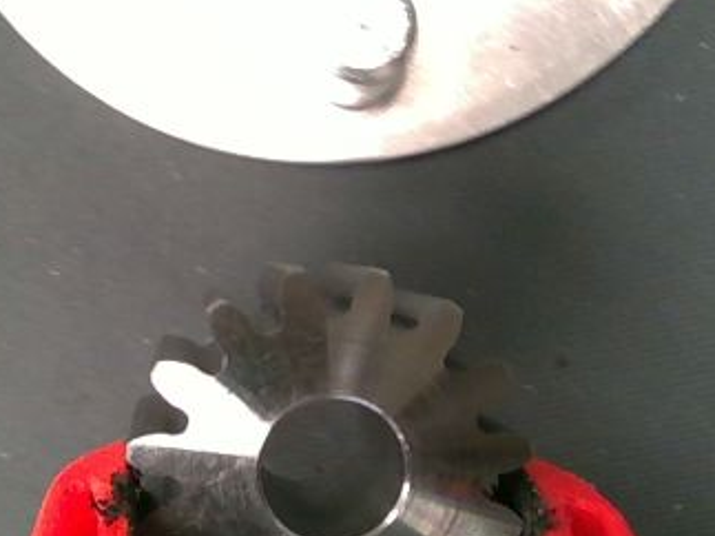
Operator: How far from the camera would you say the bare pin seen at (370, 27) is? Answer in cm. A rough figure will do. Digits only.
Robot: 12
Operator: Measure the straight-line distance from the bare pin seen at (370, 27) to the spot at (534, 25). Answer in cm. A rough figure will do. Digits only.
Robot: 3
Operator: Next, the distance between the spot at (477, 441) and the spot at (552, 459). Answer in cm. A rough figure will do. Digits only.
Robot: 6
